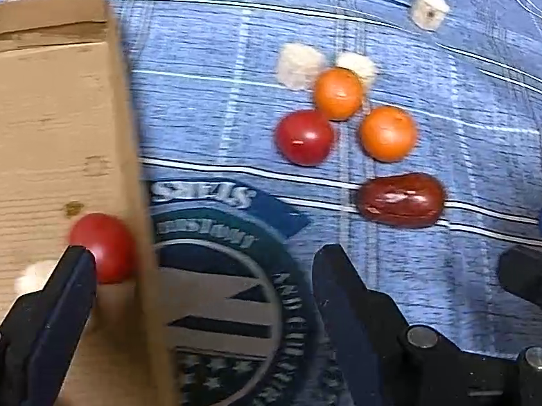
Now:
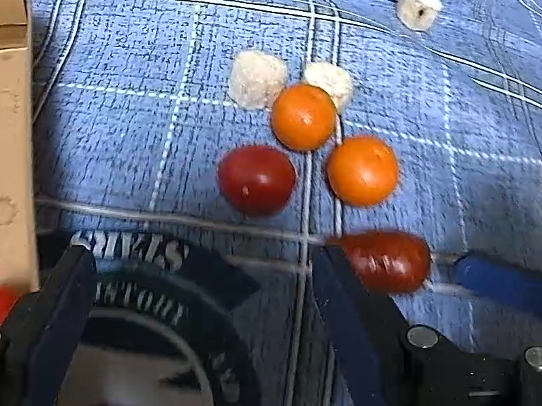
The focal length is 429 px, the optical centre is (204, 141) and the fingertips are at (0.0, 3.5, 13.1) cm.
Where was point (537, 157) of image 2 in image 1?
[534, 128]
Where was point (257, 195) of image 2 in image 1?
[305, 152]
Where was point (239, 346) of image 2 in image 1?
[298, 267]
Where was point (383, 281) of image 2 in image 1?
[409, 211]
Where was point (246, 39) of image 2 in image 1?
[287, 36]
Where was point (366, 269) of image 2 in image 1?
[395, 201]
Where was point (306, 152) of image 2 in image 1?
[340, 121]
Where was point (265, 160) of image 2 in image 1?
[310, 125]
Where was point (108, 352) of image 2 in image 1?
[191, 273]
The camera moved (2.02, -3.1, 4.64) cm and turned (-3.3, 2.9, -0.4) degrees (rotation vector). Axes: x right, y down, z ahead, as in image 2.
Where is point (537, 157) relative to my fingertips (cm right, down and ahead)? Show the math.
Match in image 1: (534, 128)
Lens distortion: too large to triangulate
Depth ≈ 20.0 cm
Right of the camera ≈ 20.0 cm
Down from the camera ≈ 0.9 cm
From the fingertips = (right, down, depth) − fingertips = (20.0, 0.9, 20.0) − (0.0, 3.5, 13.1) = (20.0, -2.6, 6.9) cm
Is that point where the fingertips would close? no
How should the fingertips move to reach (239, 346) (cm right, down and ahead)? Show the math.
Match in image 1: (298, 267)
Lens distortion: too large to triangulate
Depth ≈ 15.2 cm
Right of the camera ≈ 1.4 cm
Down from the camera ≈ 7.9 cm
From the fingertips = (right, down, depth) − fingertips = (1.4, 7.9, 15.2) − (0.0, 3.5, 13.1) = (1.4, 4.4, 2.1) cm
Is that point where the fingertips would close? no
